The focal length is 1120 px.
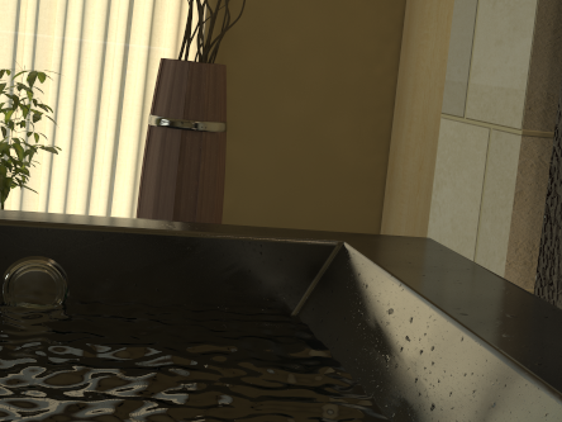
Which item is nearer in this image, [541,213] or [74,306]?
[74,306]

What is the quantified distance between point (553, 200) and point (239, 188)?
203 cm

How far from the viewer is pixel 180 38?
3.76m

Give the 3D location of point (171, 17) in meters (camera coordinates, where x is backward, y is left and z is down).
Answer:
(-3.76, 0.36, -0.64)

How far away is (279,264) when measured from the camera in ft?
5.52

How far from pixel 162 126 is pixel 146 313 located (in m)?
1.51

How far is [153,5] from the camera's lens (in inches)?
147

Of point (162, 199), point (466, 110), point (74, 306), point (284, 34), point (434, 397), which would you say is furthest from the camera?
point (284, 34)

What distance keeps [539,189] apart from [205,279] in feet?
2.57

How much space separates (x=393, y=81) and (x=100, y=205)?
1104mm

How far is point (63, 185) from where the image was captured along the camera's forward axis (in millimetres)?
3768

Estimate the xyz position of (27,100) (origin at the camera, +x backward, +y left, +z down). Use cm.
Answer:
(-371, 82, -36)

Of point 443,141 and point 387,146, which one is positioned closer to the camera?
point 443,141

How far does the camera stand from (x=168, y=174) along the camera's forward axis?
10.1 feet

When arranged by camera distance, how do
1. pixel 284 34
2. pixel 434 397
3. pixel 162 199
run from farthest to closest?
1. pixel 284 34
2. pixel 162 199
3. pixel 434 397

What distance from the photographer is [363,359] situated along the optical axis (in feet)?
4.54

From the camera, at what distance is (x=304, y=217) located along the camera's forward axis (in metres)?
3.98

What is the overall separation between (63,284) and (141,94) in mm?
2222

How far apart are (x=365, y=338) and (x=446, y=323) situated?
19cm

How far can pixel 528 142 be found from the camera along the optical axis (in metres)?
2.12

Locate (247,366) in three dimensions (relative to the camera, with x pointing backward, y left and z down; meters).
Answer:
(-1.39, 0.04, 0.19)

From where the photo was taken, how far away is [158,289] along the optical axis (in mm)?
1652

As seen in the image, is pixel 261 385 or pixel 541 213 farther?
pixel 541 213
